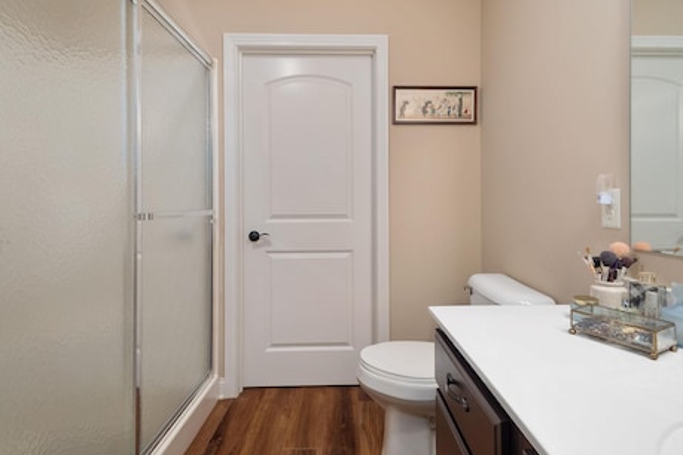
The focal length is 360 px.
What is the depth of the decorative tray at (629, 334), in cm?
78.2
